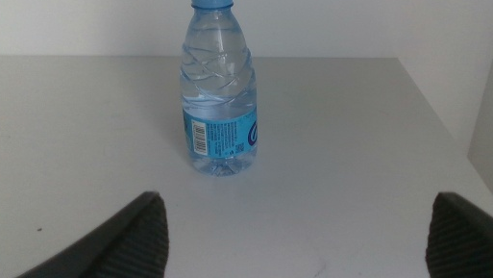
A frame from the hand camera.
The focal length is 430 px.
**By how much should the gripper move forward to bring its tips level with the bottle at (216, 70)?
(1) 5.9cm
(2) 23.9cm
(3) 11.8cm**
(2)

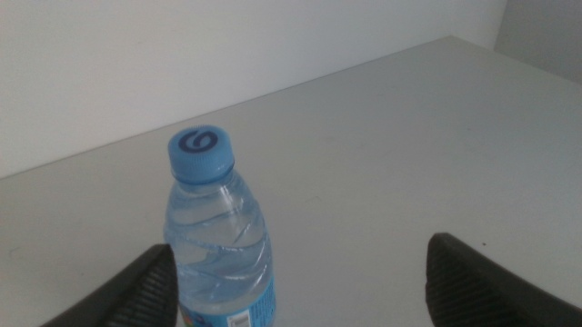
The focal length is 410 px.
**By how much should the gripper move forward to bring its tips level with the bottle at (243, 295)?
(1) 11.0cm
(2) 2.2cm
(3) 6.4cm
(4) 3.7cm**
(1)

